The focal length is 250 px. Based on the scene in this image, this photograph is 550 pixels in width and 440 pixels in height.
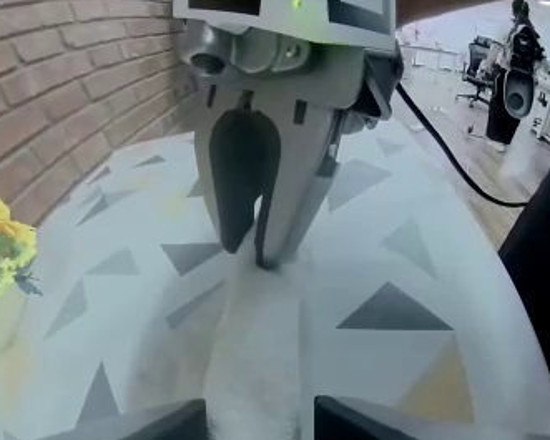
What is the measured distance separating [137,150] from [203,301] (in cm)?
46.5

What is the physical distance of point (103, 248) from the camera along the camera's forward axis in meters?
0.255

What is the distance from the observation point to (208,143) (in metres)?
0.164

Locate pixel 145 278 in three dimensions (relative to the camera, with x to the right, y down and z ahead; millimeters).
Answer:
(-120, 50, 209)

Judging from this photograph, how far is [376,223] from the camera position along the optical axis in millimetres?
234

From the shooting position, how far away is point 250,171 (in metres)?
0.186

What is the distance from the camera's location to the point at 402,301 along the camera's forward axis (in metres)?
0.164

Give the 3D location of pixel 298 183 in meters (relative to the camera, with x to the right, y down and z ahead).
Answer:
(0.012, -0.019, 0.128)

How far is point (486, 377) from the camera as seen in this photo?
11.0 centimetres

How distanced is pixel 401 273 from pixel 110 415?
238mm

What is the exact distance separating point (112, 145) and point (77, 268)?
0.401 metres

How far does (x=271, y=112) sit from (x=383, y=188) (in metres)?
0.196

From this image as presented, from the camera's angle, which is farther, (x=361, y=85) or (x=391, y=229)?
(x=391, y=229)

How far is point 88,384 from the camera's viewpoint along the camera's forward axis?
0.426 ft

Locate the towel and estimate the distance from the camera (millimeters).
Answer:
[246, 349], 111 millimeters

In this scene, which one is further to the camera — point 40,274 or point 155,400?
point 40,274

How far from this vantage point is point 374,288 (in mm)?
176

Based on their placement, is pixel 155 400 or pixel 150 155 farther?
pixel 150 155
